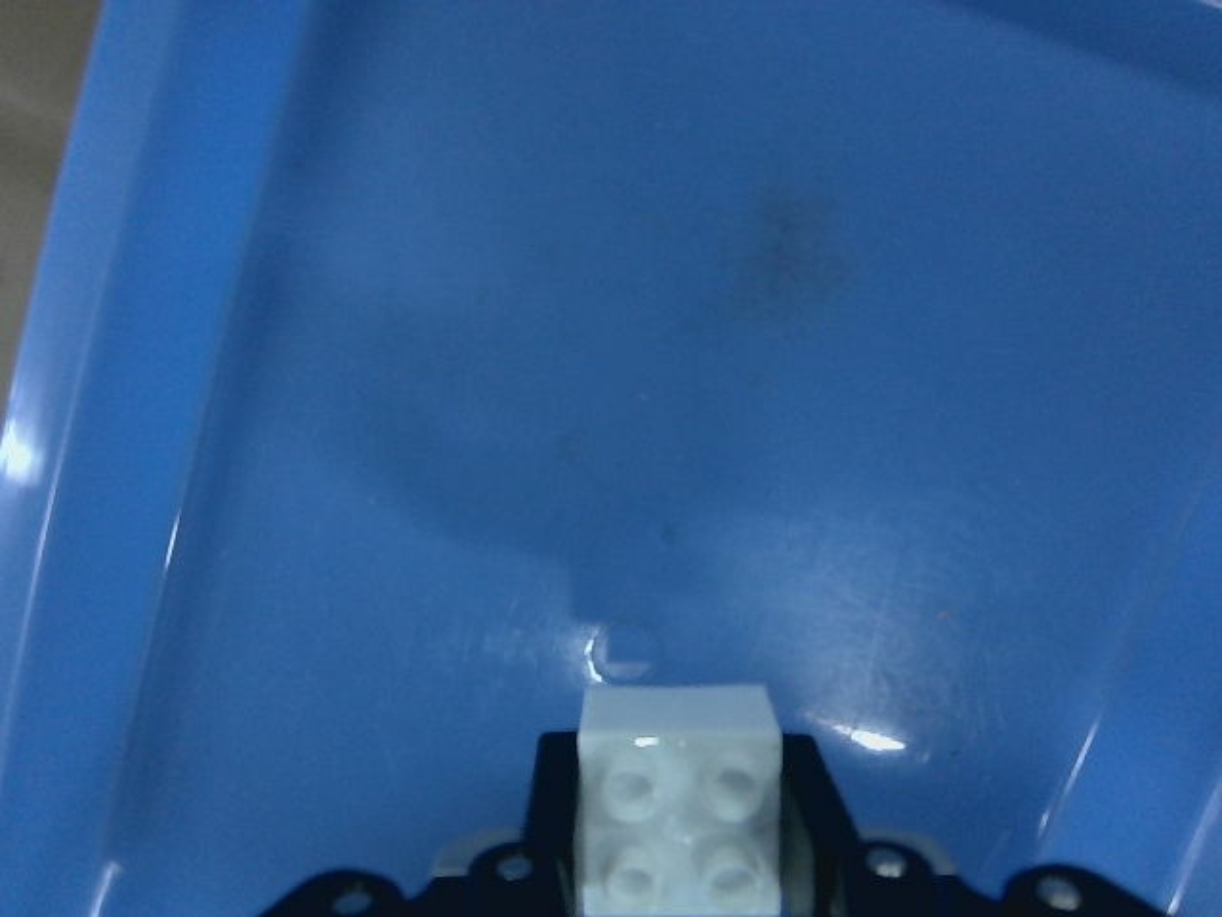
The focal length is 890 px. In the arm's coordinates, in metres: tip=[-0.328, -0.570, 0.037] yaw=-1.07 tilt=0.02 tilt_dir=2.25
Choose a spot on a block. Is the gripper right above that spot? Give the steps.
Block: pixel (676, 839)
Where the gripper would land: (675, 686)
Gap right in the image ≈ -0.003 m
Gap up in the image ≈ 0.005 m, after correcting for the viewing angle (in raw pixels, the point is below the landing spot)
Image right, in the arm's axes = (cos(yaw), sin(yaw)) = (cos(-1.07), sin(-1.07)) = (0.480, -0.877)
Image up, in the arm's axes = (-sin(yaw), cos(yaw)) = (0.877, 0.480)
Move = gap right * image right + gap up * image up = -0.003 * (0.480, -0.877) + 0.005 * (0.877, 0.480) = (0.003, 0.005) m
New position = tip + move = (-0.328, -0.570) + (0.003, 0.005) = (-0.325, -0.565) m
Length of the move = sqrt(0.003^2 + 0.005^2) = 0.006 m
Lined up (within 0.02 m)? 0.006 < 0.02, so yes
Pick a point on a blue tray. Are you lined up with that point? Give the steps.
Blue tray: pixel (493, 358)
Where the gripper would land: (675, 686)
Gap right in the image ≈ -0.039 m
Gap up in the image ≈ 0.076 m
Image right, in the arm's axes = (cos(yaw), sin(yaw)) = (cos(-1.07), sin(-1.07)) = (0.480, -0.877)
Image up, in the arm's axes = (-sin(yaw), cos(yaw)) = (0.877, 0.480)
Move = gap right * image right + gap up * image up = -0.039 * (0.480, -0.877) + 0.076 * (0.877, 0.480) = (0.048, 0.071) m
New position = tip + move = (-0.328, -0.570) + (0.048, 0.071) = (-0.280, -0.499) m
Length of the move = sqrt(0.048^2 + 0.071^2) = 0.086 m
Lined up (within 0.02 m)? 0.086 >= 0.02, so no
